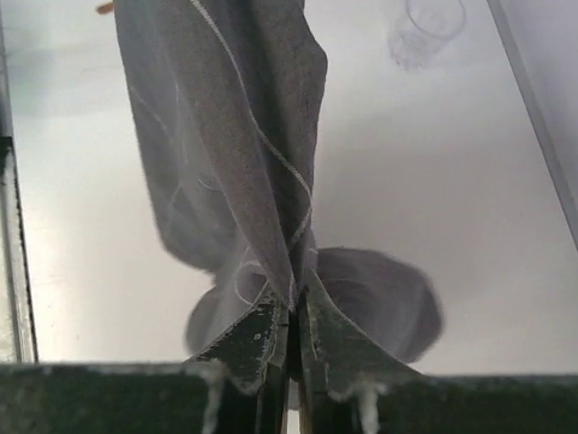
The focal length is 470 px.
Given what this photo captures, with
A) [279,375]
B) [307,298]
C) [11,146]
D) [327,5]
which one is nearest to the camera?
[279,375]

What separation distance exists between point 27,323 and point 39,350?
0.105 ft

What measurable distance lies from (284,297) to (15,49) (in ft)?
2.072

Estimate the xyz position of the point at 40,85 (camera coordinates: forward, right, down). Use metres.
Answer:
(0.586, -0.308, -0.162)

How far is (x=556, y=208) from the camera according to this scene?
0.667 meters

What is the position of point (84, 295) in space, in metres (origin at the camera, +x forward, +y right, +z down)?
(0.530, -0.230, 0.088)

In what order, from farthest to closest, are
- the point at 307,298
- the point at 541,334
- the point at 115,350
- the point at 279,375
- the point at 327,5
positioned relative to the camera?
the point at 327,5 > the point at 541,334 > the point at 115,350 > the point at 307,298 > the point at 279,375

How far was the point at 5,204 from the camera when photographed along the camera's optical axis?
0.541 meters

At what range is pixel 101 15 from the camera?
0.625 metres

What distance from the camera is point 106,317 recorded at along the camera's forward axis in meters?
0.528

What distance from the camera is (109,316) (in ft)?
1.735

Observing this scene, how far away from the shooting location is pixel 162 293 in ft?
1.787

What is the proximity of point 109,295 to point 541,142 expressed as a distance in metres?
0.635

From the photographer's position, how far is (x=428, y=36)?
0.606m

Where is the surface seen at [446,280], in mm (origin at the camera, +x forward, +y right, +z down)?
(608, 206, 83)

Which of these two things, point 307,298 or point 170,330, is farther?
point 170,330

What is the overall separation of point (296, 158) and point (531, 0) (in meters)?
0.743

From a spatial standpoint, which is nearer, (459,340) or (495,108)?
(459,340)

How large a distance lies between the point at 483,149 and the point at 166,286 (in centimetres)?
47.6

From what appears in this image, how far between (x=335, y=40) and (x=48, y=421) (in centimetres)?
70.5

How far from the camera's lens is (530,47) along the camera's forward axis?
718mm

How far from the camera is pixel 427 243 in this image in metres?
0.617
